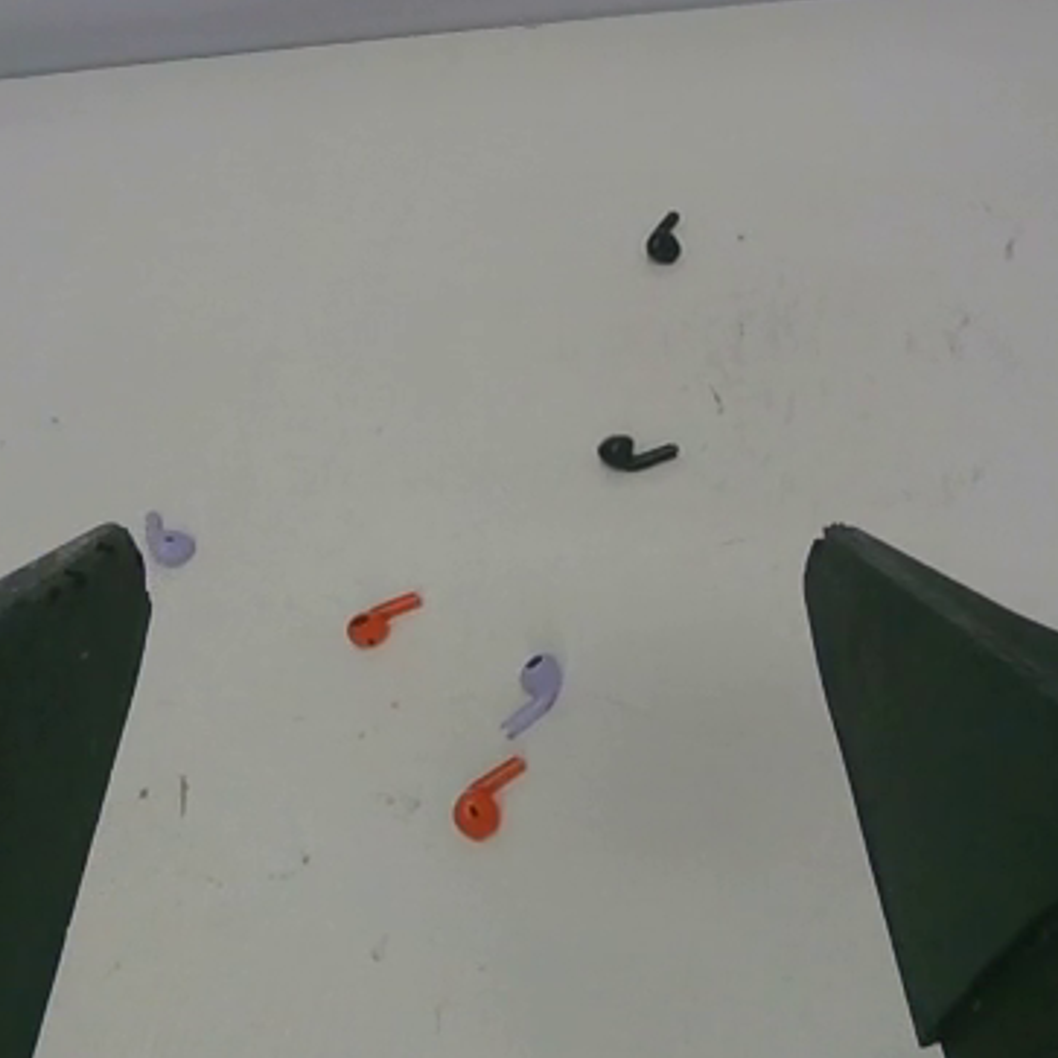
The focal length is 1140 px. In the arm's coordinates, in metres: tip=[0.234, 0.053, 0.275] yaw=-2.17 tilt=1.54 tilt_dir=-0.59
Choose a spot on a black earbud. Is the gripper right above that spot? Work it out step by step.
Black earbud: pixel (616, 450)
Where the gripper would land: (657, 978)
Gap right in the image: about 0.000 m
Gap up in the image: about 0.200 m
Image right, in the arm's axes = (cos(yaw), sin(yaw)) = (cos(-2.17), sin(-2.17)) = (-0.564, -0.826)
Image up, in the arm's axes = (-sin(yaw), cos(yaw)) = (0.826, -0.564)
Move = gap right * image right + gap up * image up = 0.000 * (-0.564, -0.826) + 0.200 * (0.826, -0.564) = (0.165, -0.113) m
Target = tip + move = (0.234, 0.053) + (0.165, -0.113) = (0.399, -0.060) m
Length of the move = sqrt(0.165^2 + (-0.113)^2) = 0.200 m
Lined up (within 0.02 m)? 0.200 >= 0.02, so no
